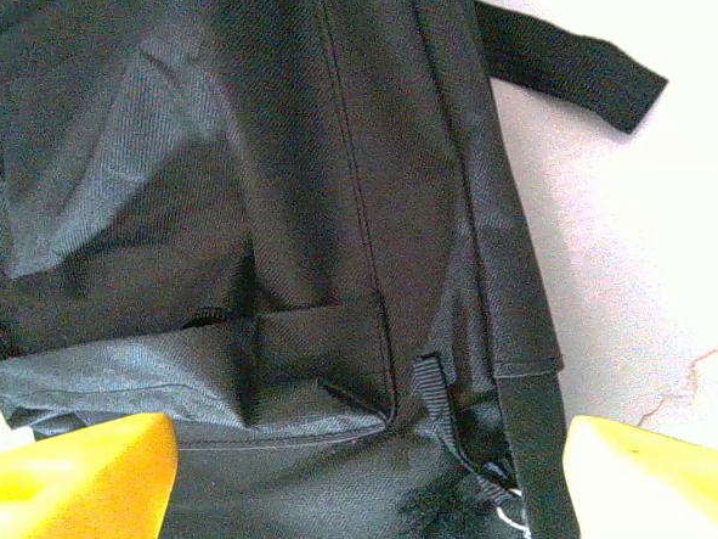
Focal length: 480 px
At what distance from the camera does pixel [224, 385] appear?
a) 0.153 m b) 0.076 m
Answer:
a
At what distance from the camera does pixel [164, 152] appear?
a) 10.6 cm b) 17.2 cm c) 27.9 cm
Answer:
b
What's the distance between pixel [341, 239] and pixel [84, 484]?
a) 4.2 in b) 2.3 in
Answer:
a
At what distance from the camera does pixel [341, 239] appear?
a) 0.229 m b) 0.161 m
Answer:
b
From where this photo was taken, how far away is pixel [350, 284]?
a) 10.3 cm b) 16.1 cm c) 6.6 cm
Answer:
b
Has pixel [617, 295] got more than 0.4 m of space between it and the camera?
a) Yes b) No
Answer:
b
